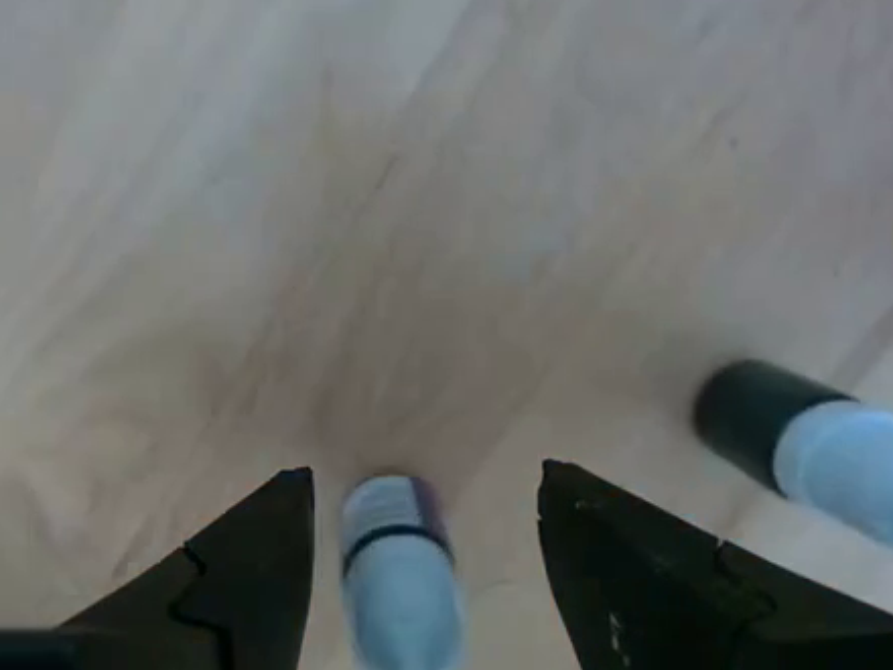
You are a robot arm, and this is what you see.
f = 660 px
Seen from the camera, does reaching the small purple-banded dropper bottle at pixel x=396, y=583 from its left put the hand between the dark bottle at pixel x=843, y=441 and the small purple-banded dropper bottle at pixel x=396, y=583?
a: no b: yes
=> a: no
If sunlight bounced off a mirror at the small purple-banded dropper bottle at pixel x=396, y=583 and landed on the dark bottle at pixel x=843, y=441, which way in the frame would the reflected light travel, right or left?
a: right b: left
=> a: right
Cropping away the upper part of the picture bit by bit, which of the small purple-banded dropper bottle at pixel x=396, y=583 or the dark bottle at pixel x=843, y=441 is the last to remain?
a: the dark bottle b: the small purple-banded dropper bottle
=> b: the small purple-banded dropper bottle
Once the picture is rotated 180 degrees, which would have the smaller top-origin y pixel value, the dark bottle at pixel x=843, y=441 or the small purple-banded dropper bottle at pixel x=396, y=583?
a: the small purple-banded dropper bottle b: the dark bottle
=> a: the small purple-banded dropper bottle
